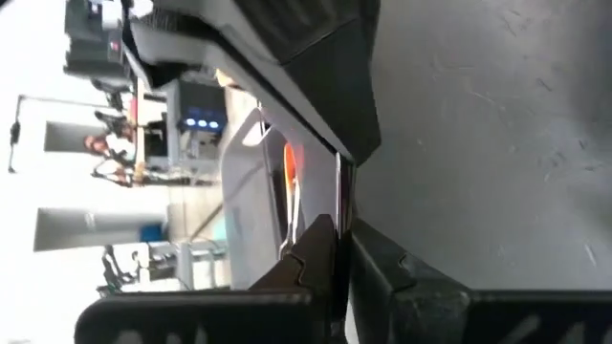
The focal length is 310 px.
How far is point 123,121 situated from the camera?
3.17 m

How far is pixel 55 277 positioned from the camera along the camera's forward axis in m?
3.03

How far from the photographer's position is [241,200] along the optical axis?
37.1 cm

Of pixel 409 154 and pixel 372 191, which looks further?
pixel 372 191

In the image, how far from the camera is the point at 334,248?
81mm

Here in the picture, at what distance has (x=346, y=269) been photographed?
0.09 m

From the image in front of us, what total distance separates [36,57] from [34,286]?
2.32 m

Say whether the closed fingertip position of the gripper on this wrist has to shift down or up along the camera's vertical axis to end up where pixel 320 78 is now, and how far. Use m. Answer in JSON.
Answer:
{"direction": "up", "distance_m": 0.043}

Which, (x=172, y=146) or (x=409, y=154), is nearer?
(x=409, y=154)

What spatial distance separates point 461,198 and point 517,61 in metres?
0.09

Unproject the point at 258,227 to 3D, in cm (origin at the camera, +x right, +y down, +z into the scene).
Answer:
(-6.1, 6.3, 37.2)

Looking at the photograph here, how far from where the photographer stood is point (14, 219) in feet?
10.23

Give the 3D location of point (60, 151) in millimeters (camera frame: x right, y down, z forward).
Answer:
(-2691, -256, 3318)

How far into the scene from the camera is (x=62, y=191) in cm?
337.0

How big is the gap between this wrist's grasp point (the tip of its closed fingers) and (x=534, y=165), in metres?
0.13

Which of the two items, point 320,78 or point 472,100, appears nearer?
point 320,78

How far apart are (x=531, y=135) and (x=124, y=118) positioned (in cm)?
367.0

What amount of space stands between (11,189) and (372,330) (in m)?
4.31

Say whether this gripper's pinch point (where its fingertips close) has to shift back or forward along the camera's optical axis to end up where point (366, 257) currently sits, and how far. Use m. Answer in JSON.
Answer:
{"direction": "back", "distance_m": 0.036}

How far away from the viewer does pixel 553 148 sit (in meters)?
0.16

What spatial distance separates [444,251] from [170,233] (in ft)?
14.92

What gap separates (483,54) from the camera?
195mm

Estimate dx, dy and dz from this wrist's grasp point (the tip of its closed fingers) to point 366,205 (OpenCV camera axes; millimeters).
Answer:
(43, 9, 176)

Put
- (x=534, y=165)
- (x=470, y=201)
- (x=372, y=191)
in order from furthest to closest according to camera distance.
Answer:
(x=372, y=191) > (x=470, y=201) > (x=534, y=165)

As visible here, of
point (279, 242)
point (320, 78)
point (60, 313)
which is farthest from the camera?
point (60, 313)

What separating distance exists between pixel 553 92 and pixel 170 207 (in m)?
4.64

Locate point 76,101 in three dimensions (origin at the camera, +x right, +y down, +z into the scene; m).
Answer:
(-2.559, -0.808, 3.376)
